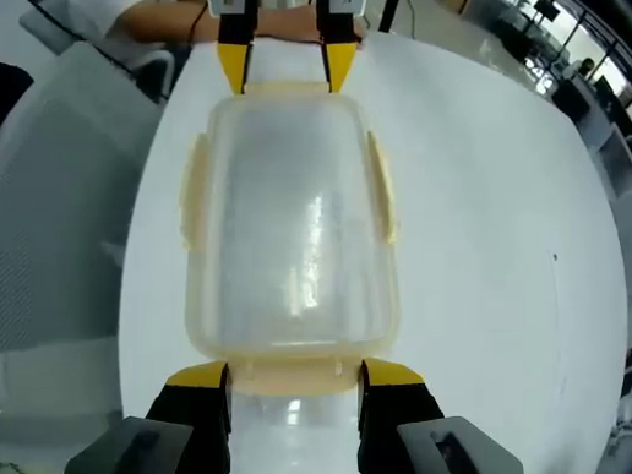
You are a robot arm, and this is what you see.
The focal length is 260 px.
Seen from the camera, which is farther off, pixel (137, 174) or pixel (86, 352)?
Pixel (137, 174).

Seen from the camera, which is farther off, the tabletop at (484, 207) or pixel (462, 386)?
The tabletop at (484, 207).

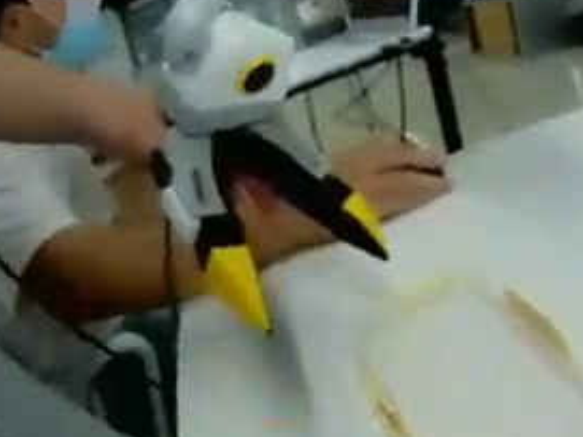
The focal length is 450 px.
Seen from the camera, which is farther off, the container at (489, 390) or pixel (140, 5)?
Pixel (140, 5).

Seen from the camera, which is farther off, pixel (201, 196) or pixel (276, 371)?
Pixel (276, 371).

